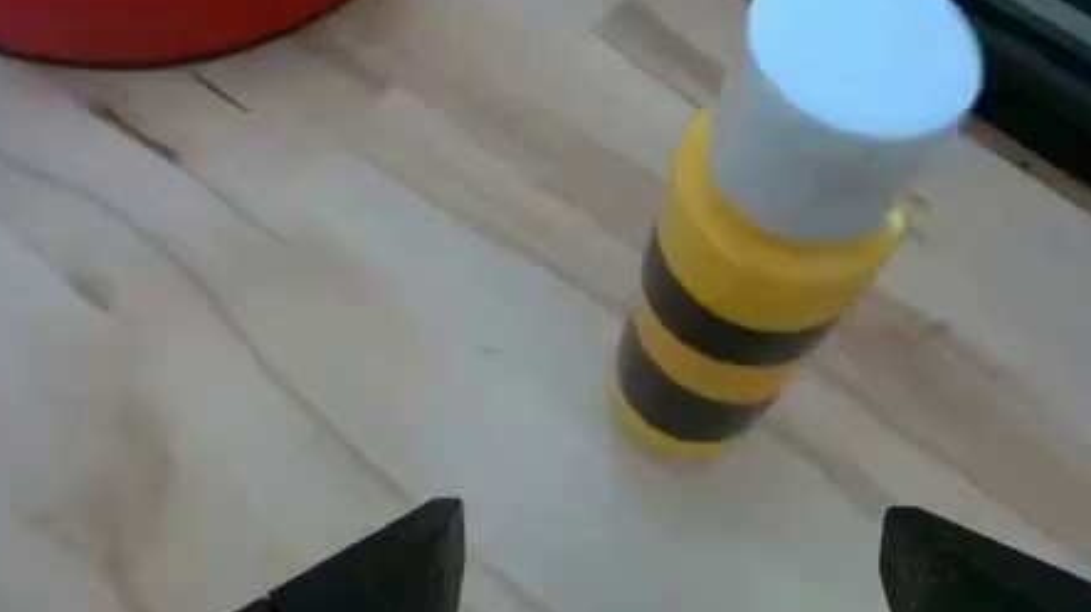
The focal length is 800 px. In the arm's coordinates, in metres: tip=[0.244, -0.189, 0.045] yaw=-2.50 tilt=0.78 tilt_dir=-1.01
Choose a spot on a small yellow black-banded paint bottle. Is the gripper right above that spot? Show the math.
Small yellow black-banded paint bottle: at (852, 87)
Spot straight below the gripper: (633, 604)
Gap right in the image ≈ 0.012 m
Gap up in the image ≈ 0.038 m
Image right, in the arm's axes = (cos(yaw), sin(yaw)) = (cos(-2.50), sin(-2.50)) = (-0.801, -0.598)
Image up, in the arm's axes = (-sin(yaw), cos(yaw)) = (0.598, -0.801)
Move = gap right × image right + gap up × image up = 0.012 × (-0.801, -0.598) + 0.038 × (0.598, -0.801) = (0.013, -0.038) m
Goal = tip + move = (0.244, -0.189) + (0.013, -0.038) = (0.257, -0.227) m
Distance to move = √(0.013² + (-0.038)²) = 0.040 m
Lined up (within 0.02 m)? 0.040 ≥ 0.02, so no
